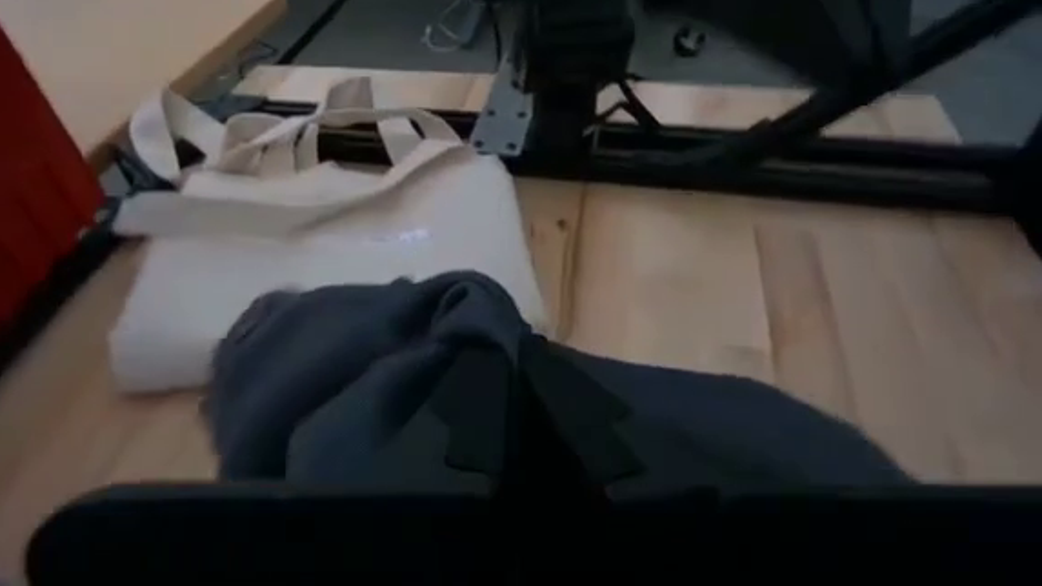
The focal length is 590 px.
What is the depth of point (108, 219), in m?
0.507
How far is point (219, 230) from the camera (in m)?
0.466
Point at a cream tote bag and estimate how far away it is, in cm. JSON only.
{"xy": [280, 221], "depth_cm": 47.1}
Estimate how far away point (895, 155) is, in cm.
50.9
